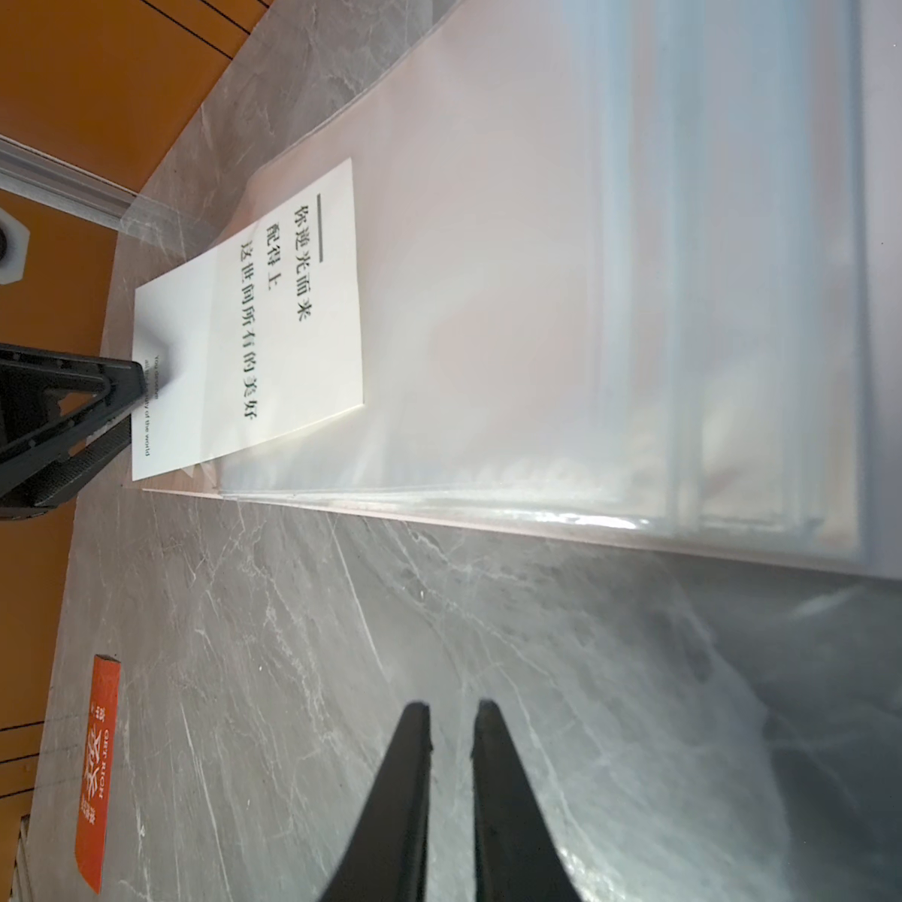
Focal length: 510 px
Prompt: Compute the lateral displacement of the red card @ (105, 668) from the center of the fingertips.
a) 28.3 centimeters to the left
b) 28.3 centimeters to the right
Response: a

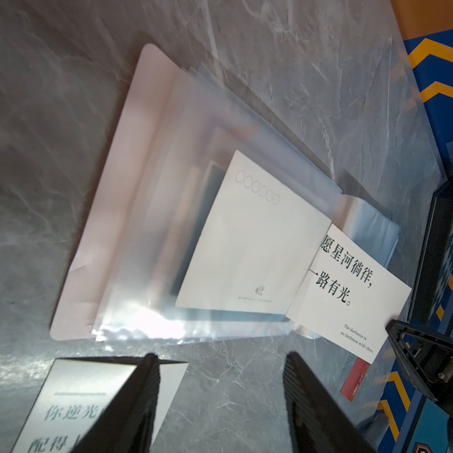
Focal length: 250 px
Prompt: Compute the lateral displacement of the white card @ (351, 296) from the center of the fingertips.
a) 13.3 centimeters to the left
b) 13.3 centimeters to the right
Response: b

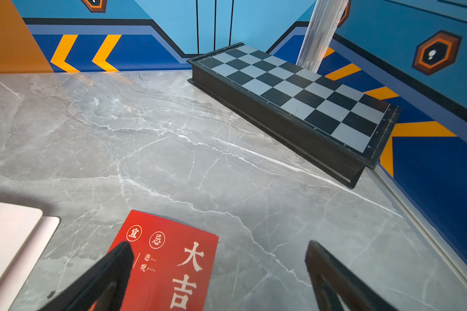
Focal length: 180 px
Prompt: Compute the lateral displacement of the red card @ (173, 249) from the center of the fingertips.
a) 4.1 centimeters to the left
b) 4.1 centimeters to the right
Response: a

